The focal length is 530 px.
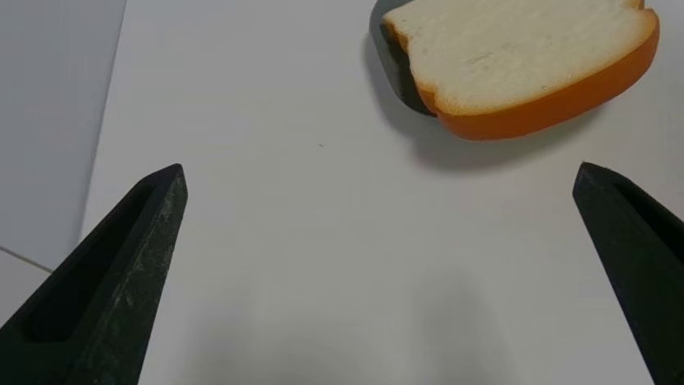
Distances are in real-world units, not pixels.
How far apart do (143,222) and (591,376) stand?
0.605ft

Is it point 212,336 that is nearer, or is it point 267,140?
point 212,336

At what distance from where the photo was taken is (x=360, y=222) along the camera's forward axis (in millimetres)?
287

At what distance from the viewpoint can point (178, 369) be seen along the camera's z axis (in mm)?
292

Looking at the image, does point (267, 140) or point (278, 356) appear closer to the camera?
point (278, 356)

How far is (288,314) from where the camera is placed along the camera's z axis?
10.96 inches

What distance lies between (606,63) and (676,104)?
0.061m

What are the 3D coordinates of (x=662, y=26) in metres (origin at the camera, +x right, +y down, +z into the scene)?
(0.162, -0.083, 0.267)

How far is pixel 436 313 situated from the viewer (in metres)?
0.245

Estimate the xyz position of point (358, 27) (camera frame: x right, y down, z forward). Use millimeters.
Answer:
(11, -113, 363)

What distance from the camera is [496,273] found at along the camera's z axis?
0.795 ft

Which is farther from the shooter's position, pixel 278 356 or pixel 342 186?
pixel 342 186

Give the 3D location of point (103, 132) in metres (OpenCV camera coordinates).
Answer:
(-0.199, -0.050, 0.438)

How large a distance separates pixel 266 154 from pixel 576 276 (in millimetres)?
197

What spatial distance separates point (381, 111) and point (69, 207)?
0.794 feet

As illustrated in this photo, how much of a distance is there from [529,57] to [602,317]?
113 millimetres

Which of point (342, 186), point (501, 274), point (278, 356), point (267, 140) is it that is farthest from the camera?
point (267, 140)

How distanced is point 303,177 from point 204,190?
0.075 m

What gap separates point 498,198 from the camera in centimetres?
26.0

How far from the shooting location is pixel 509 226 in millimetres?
251

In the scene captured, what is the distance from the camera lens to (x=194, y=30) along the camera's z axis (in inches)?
17.85

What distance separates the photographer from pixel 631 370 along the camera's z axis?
7.98 inches

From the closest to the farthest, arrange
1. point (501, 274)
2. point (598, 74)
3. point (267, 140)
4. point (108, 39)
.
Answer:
point (598, 74), point (501, 274), point (267, 140), point (108, 39)
